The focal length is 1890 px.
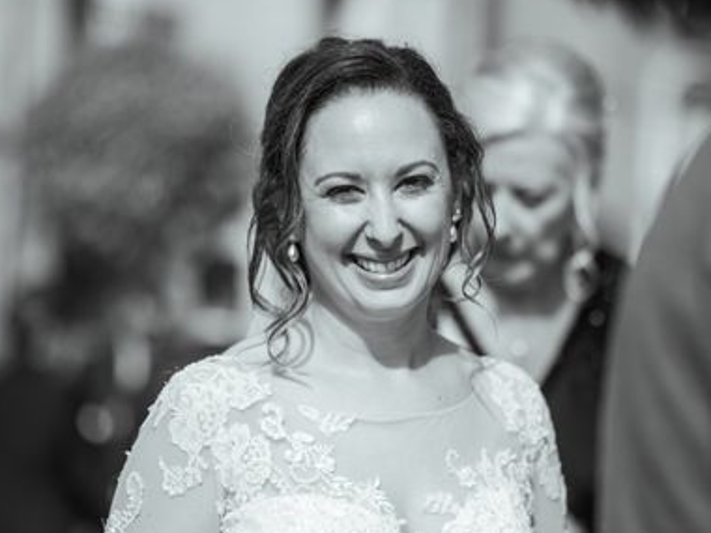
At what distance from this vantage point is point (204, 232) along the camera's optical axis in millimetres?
19011

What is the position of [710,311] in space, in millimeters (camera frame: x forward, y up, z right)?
(1905, -45, 358)

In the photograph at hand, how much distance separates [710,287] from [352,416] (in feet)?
4.45

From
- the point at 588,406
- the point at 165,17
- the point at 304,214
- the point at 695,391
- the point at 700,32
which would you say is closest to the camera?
the point at 695,391

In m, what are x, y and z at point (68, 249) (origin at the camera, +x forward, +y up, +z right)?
(19.57, 0.17, -2.97)

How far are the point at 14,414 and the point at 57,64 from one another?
11738mm

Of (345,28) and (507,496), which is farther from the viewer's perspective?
(345,28)

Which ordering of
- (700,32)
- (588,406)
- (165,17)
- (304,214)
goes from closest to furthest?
(304,214)
(588,406)
(700,32)
(165,17)

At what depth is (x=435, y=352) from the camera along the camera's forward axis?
11.3 feet

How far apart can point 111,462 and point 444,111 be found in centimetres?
583

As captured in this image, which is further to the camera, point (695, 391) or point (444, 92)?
point (444, 92)

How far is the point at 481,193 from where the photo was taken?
343cm

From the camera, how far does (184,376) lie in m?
3.19

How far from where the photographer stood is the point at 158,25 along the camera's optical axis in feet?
69.4

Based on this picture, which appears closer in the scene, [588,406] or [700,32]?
[588,406]

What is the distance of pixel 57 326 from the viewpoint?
33.0 ft

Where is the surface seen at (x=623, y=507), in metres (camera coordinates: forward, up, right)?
(1.95, -0.25, 0.28)

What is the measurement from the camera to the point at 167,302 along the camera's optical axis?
20214 millimetres

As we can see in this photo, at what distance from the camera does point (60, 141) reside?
17.9 m

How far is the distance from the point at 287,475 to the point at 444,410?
35 centimetres

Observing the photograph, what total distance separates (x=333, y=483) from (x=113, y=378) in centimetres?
759

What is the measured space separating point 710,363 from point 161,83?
16.3 meters

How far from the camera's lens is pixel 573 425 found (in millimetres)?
4269
